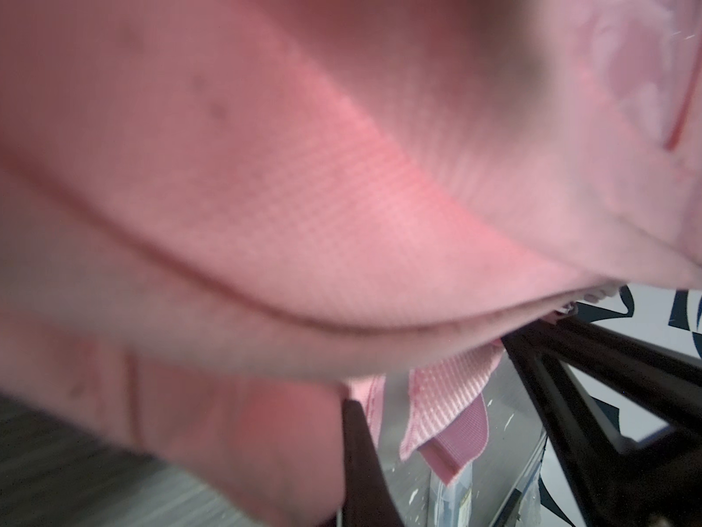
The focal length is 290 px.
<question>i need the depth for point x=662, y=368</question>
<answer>3.6 in.</answer>
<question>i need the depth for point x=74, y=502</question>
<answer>2.6 in.</answer>
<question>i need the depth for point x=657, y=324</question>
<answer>21.6 in.</answer>
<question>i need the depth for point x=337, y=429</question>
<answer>3.3 in.</answer>
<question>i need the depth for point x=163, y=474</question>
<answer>3.2 in.</answer>
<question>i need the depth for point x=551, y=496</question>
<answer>25.0 in.</answer>
